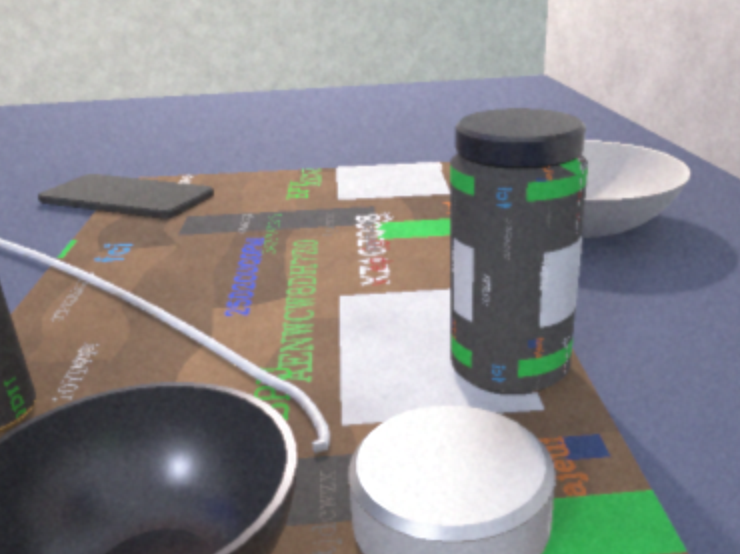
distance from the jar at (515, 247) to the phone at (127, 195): 48.2 centimeters
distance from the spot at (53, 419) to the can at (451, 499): 16.9 centimeters
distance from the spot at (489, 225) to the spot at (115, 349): 25.5 centimeters
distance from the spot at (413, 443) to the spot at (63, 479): 14.8 centimeters
